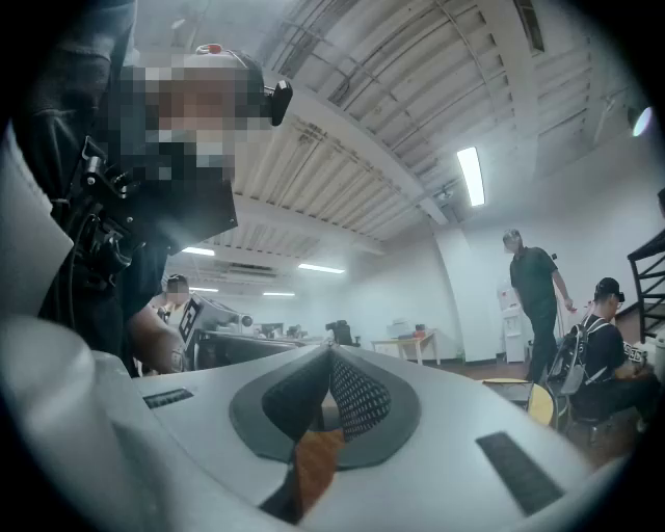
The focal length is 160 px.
[INFO] camera range to the point at <374, 209> (m): 3.62
[INFO] depth of the point at <384, 200> (m): 3.34
[INFO] distance camera to the point at <309, 187> (m): 2.84
[INFO] proximity winner the point at <330, 315> vs the point at <445, 229>: point at <445, 229>
